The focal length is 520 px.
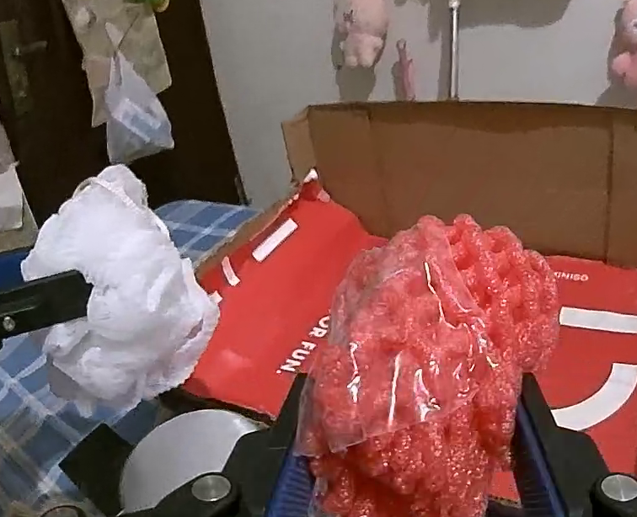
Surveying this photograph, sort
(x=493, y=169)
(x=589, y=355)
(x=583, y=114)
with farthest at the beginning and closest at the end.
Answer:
1. (x=493, y=169)
2. (x=583, y=114)
3. (x=589, y=355)

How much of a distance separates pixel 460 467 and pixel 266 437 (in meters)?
0.04

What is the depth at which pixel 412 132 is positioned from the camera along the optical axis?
43.4 centimetres

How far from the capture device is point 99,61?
1337mm

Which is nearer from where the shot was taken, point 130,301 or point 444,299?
point 444,299

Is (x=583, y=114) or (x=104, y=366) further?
(x=583, y=114)

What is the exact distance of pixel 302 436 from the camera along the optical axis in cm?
9.4

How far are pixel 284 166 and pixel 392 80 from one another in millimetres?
553

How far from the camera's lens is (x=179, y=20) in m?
1.59

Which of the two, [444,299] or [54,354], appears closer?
[444,299]

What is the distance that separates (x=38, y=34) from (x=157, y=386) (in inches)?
54.98

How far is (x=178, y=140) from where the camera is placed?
5.565 ft

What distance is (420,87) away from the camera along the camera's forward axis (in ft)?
4.51

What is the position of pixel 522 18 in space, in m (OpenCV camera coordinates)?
(0.481, -0.597, 1.107)

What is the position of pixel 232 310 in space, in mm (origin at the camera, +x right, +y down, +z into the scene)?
(-70, 41, 416)

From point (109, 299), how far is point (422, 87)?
1337 millimetres

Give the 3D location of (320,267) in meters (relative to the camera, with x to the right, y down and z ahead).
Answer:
(0.002, 0.008, 0.469)

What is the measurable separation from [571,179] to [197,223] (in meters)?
0.46

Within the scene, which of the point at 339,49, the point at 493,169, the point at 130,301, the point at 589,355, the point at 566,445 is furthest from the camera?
the point at 339,49

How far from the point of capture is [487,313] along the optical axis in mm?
97

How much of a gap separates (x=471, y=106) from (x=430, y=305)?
1.107 feet

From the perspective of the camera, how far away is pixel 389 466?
0.278 feet

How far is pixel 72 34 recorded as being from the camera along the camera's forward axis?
128.1cm
